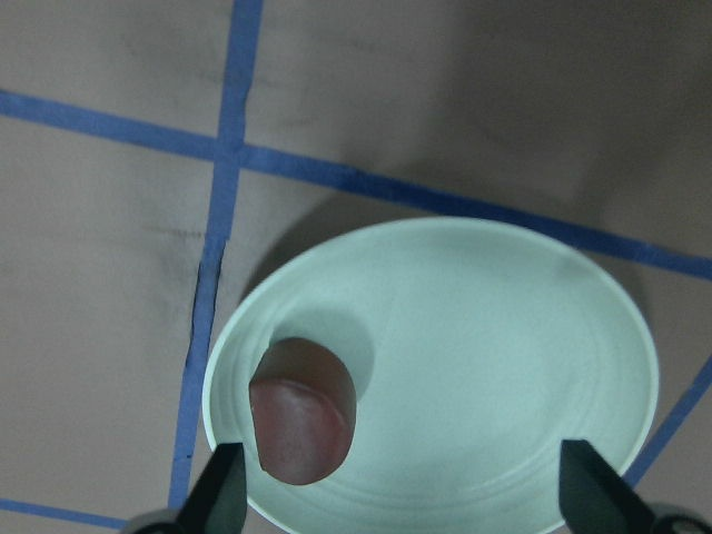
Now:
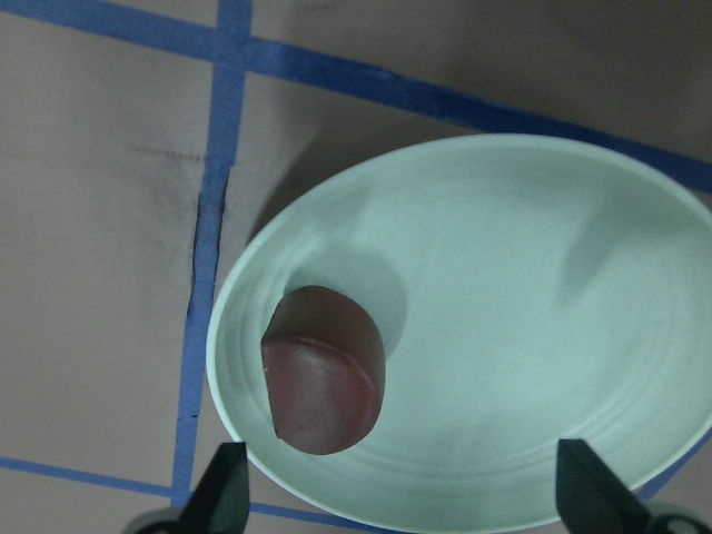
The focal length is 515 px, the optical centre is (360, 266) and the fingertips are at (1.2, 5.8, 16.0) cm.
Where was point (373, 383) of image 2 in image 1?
[344, 419]
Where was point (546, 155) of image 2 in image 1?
[476, 231]
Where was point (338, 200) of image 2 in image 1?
[315, 267]
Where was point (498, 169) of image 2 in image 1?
[443, 241]
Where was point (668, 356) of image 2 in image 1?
[598, 393]
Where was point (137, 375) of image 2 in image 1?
[138, 419]
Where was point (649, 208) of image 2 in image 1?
[563, 271]
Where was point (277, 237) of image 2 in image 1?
[264, 297]
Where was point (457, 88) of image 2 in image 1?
[407, 179]
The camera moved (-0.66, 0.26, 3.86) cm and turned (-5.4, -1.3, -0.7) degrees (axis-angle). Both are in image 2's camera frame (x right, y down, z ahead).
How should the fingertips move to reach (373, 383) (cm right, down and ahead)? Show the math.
In image 1: (344, 419)
Lens distortion: small
Without the rotation = (344, 419) rotated by (5.4, 1.3, 0.7) degrees = (354, 367)
Parallax in x = 354 - 373 = -19 px
Pixels from centre = 354 - 360 = -6 px
Depth = (focal length × move right - pixels from centre × move ahead) / parallax = (515 × (-0.66) - (-6) × 3.86) / (-19) = (-339.9 - (-23.16)) / (-19) = -316.74 / (-19) = 16.7 cm
Right of the camera = (x - centre x) × depth / focal length = (373 - 360) × 16.7 / 515 = 0.4 cm
Down from the camera = (y - centre y) × depth / focal length = (383 - 266) × 16.7 / 515 = 3.8 cm
From the fingertips = (right, down, depth) - fingertips = (0.4, 3.8, 16.7) - (1.2, 5.8, 16.0) = (-0.8, -2.0, 0.7) cm
Between the fingers? no
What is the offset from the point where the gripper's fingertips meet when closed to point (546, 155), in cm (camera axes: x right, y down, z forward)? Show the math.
In image 1: (476, 231)
Lens distortion: small
Without the rotation = (476, 231) rotated by (5.4, 1.3, 0.7) degrees = (490, 183)
Parallax in x = 490 - 546 = -56 px
Pixels from centre = 490 - 360 = 130 px
Depth = (focal length × move right - pixels from centre × move ahead) / parallax = (515 × (-0.66) - 130 × 3.86) / (-56) = (-339.9 - 501.8) / (-56) = -841.7 / (-56) = 15.0 cm
Right of the camera = (x - centre x) × depth / focal length = (546 - 360) × 15.0 / 515 = 5.4 cm
Down from the camera = (y - centre y) × depth / focal length = (155 - 266) × 15.0 / 515 = -3.2 cm
From the fingertips = (right, down, depth) - fingertips = (5.4, -3.2, 15.0) - (1.2, 5.8, 16.0) = (4.2, -9.0, -1.0) cm
Between the fingers? no
